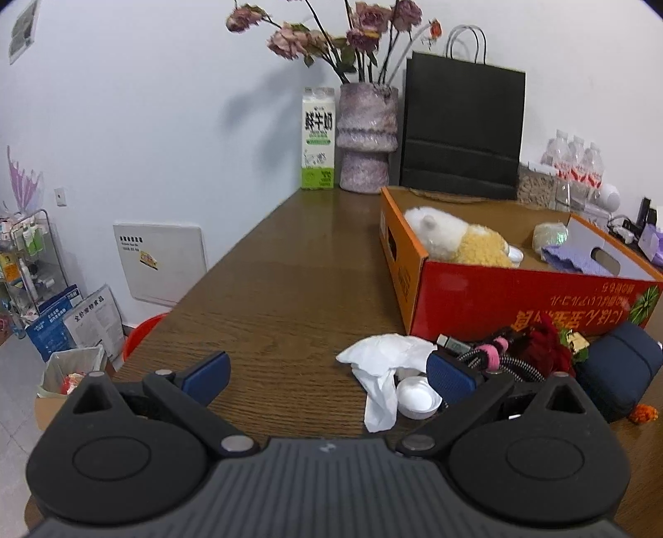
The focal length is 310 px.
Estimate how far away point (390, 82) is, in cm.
61.2
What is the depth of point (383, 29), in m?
0.421
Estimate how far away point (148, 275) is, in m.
1.040
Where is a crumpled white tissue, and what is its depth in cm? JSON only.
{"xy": [385, 360], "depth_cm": 18.3}
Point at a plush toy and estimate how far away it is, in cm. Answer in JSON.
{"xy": [456, 237], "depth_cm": 29.2}
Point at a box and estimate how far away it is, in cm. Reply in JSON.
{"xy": [497, 297], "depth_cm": 20.5}
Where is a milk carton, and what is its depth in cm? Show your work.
Position in the image: (318, 138)
Edge pixels: (301, 138), (335, 139)
Size in the image = √((335 − 301)² + (139 − 138)²) = 34 px
Physical size ≈ 7.2 cm
Distance = focal length × physical size ÷ size in the image = 310 × 7.2 ÷ 34 = 65.6 cm
